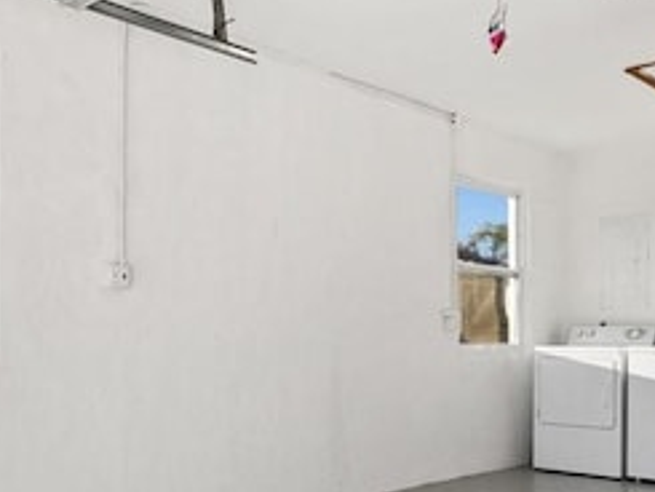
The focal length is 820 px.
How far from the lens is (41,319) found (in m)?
3.59

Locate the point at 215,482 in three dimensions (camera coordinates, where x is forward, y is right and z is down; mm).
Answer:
(4140, -570, 1221)

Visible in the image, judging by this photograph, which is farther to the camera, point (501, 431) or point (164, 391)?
point (501, 431)

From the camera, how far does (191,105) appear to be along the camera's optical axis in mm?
4267

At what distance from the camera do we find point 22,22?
3683 mm

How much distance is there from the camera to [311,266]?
4.75m

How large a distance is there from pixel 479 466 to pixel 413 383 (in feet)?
3.13

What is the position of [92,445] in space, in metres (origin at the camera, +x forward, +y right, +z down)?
(3.69, -1.05, 0.91)

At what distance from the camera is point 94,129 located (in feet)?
12.7

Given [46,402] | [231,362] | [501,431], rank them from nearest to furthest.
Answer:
[46,402]
[231,362]
[501,431]

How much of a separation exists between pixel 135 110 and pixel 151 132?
0.12m

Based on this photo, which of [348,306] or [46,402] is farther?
[348,306]

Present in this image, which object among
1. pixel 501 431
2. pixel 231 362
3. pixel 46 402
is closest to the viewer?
pixel 46 402

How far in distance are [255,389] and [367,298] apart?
3.38ft

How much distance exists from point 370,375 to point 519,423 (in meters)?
1.71

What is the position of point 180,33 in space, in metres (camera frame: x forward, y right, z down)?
(4.07, -0.68, -0.98)

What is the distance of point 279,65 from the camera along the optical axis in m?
4.72

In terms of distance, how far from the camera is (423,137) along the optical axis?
5.59 m

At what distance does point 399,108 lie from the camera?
214 inches

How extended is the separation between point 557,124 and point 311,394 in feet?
9.15

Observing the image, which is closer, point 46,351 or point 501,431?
point 46,351

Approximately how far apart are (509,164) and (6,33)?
375 cm

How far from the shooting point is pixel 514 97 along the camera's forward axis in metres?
5.38
